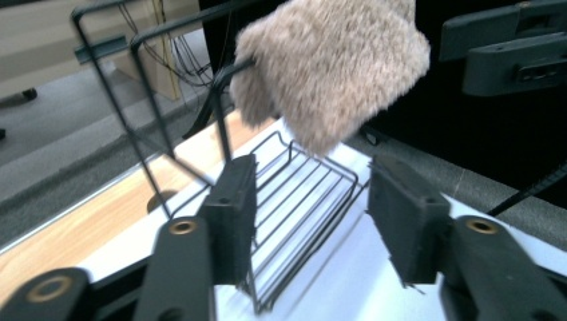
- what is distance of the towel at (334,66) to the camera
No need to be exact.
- 5 inches.
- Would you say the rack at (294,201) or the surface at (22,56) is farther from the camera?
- The surface at (22,56).
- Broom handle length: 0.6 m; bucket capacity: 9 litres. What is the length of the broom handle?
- The broom handle is 0.6 m long.
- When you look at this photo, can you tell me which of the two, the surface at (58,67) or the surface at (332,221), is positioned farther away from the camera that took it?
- The surface at (58,67).
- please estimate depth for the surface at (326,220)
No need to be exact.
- 15 inches.
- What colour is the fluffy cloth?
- Beige or light brown
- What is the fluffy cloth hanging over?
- It is hanging over the black wire rack.
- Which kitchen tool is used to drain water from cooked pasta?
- A colander
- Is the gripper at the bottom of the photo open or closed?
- Open
